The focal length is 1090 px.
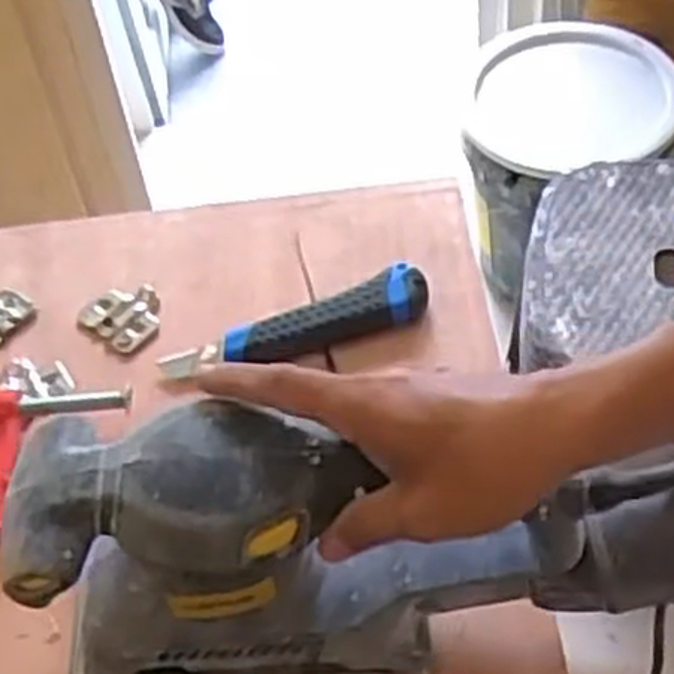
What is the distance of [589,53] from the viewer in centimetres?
150.2

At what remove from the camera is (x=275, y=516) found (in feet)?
1.458

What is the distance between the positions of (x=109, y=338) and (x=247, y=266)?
0.341ft

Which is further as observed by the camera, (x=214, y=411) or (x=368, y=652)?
(x=368, y=652)

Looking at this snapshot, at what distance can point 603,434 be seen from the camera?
406 mm

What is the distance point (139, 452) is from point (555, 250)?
74.7 cm

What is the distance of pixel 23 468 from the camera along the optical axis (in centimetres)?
47.4

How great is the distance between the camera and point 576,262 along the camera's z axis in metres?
1.117

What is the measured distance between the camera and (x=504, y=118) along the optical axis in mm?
1565

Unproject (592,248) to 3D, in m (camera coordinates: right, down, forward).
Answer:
(0.267, -0.092, 1.131)

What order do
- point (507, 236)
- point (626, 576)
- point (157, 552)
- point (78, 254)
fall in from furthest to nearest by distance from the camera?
point (507, 236) → point (78, 254) → point (626, 576) → point (157, 552)

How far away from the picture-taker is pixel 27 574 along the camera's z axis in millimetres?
456

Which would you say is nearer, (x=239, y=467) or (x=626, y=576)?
(x=239, y=467)

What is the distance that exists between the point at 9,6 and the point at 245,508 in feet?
3.387

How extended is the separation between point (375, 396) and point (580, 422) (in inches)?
3.14

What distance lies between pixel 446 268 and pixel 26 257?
0.284 meters

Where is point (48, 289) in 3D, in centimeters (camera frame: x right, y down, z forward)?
(-19.1, -3.2, 73.3)

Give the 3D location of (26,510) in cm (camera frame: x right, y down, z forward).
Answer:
(-12.8, 7.1, 45.7)

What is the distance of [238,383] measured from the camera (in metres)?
0.457

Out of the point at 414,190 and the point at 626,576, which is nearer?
the point at 626,576

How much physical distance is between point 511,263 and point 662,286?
1.638 feet

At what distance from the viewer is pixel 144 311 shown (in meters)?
0.708

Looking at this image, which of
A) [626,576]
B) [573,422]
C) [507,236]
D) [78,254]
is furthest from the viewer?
[507,236]
